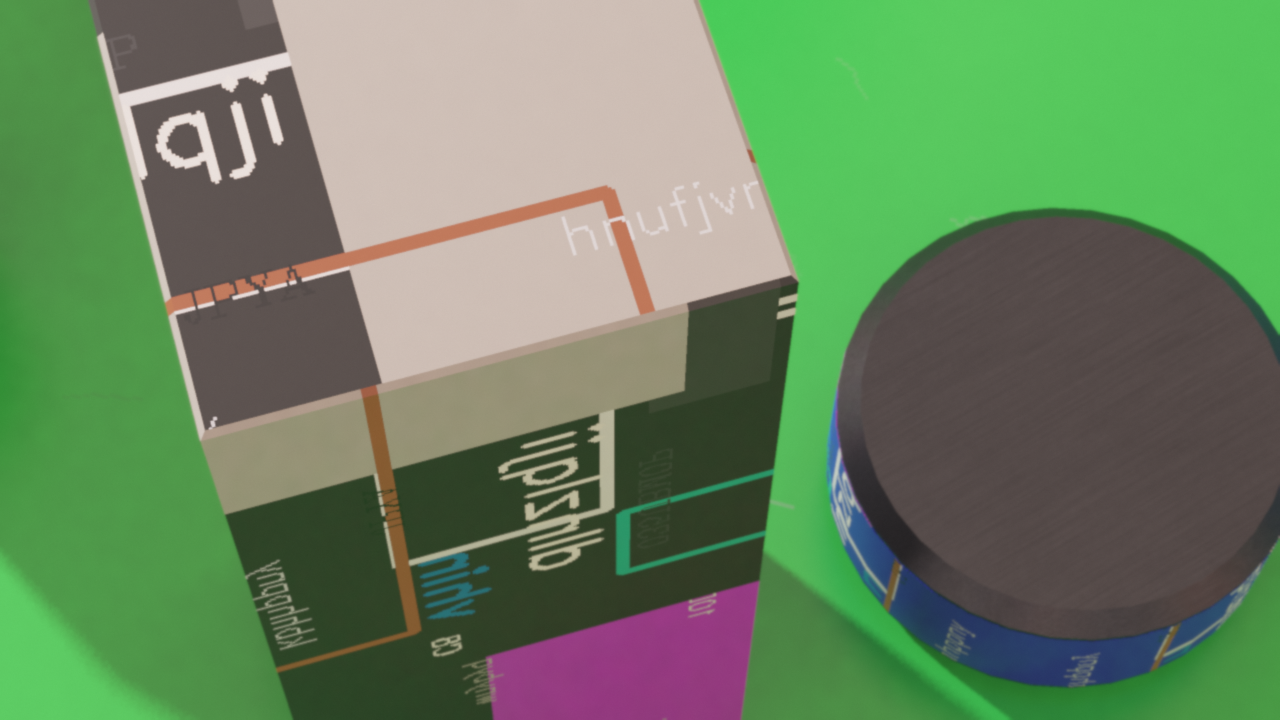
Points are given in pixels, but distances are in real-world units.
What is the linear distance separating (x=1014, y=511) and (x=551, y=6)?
0.19 m

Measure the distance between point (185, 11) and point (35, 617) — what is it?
0.21 metres

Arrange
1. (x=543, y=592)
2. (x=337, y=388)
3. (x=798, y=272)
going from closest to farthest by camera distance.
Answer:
(x=337, y=388)
(x=543, y=592)
(x=798, y=272)

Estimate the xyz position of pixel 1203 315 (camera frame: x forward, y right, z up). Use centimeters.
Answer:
(52.8, 10.3, 0.8)

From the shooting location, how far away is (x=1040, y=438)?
518mm

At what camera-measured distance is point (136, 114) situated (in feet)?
1.15

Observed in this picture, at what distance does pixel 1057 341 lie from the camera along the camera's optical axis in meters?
0.53

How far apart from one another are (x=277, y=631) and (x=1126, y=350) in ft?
0.63

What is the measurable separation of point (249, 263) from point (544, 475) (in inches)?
2.08

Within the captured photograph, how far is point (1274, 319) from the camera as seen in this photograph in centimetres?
56.7

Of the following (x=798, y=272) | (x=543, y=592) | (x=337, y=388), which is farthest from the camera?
(x=798, y=272)

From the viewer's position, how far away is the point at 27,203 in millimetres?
575

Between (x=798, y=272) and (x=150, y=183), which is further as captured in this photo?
(x=798, y=272)

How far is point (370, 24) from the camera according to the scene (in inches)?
14.02

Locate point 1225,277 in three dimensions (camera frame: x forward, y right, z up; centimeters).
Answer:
(53.3, 10.8, 1.5)

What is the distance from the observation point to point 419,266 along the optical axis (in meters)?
0.34

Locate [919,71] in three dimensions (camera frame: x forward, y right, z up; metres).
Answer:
(0.589, 0.057, 0.059)

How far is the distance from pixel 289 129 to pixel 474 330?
3.5 centimetres

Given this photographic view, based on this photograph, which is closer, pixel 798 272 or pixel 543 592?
pixel 543 592

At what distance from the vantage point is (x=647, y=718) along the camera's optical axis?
48.2cm

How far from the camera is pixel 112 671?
1.754 feet

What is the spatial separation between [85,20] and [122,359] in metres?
0.08

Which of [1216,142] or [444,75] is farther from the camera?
[1216,142]
